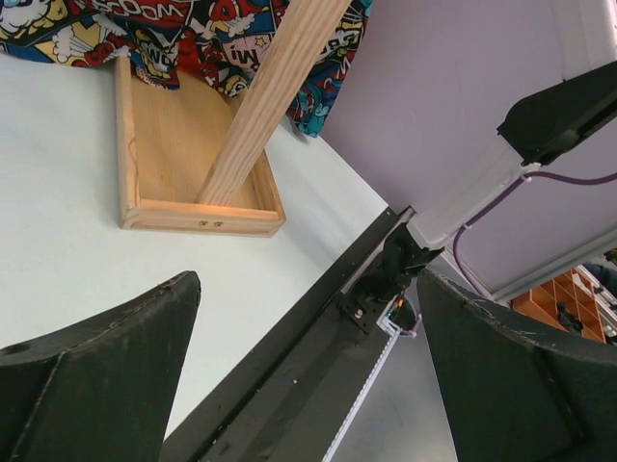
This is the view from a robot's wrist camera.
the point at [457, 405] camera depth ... 4.3 in
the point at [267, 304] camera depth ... 22.3 in
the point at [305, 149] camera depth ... 33.3 in
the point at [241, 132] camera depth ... 17.2 in
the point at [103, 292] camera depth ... 17.8 in
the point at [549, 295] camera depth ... 36.7 in
